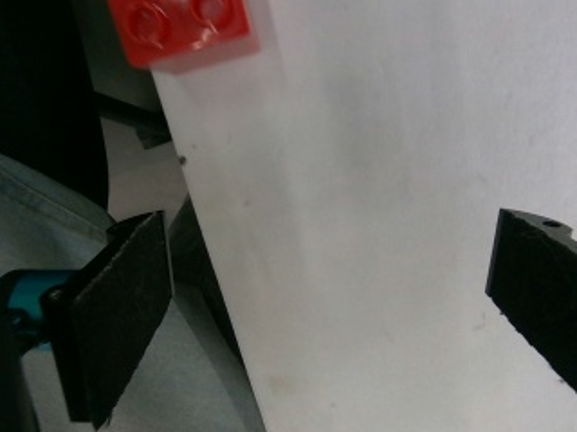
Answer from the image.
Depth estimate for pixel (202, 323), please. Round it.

0.20 m

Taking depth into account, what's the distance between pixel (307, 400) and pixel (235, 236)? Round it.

0.08 m

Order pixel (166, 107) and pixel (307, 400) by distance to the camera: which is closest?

pixel (166, 107)

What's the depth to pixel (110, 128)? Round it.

0.64 m

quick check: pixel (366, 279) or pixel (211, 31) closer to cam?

pixel (211, 31)

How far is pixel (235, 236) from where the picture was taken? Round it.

0.15 m

